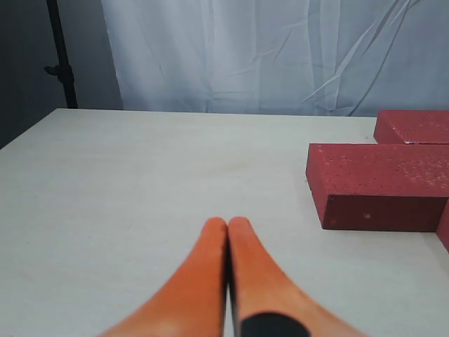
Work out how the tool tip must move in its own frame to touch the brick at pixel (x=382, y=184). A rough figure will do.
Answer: Shift 177 mm to the right, 98 mm down and 253 mm forward.
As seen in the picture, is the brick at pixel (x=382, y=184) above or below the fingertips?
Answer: In the picture, the brick at pixel (x=382, y=184) is above the fingertips.
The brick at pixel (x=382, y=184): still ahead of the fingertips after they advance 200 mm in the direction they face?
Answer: yep
